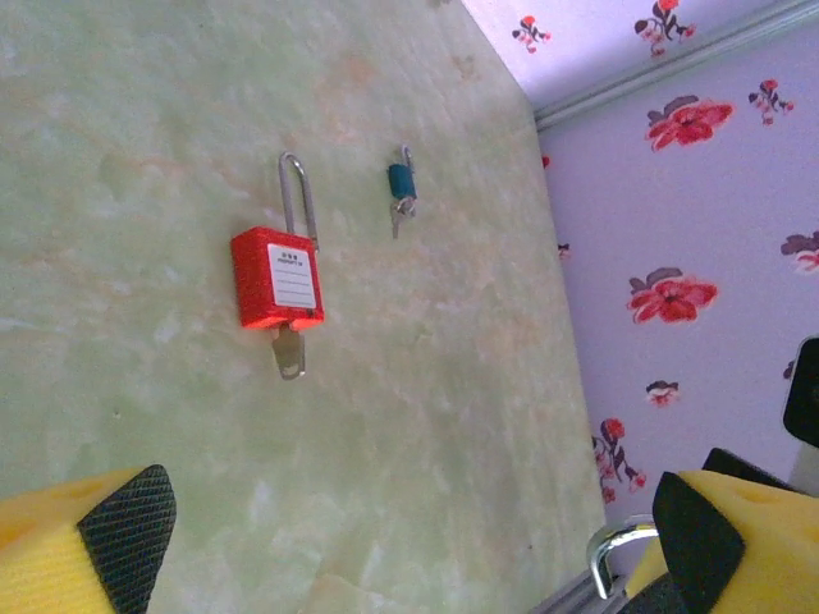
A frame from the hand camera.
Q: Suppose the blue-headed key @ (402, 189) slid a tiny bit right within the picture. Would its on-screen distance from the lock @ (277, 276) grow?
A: yes
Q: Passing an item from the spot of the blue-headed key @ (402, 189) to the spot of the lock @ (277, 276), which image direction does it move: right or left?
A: left
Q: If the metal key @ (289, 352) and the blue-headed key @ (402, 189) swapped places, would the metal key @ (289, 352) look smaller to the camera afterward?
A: yes
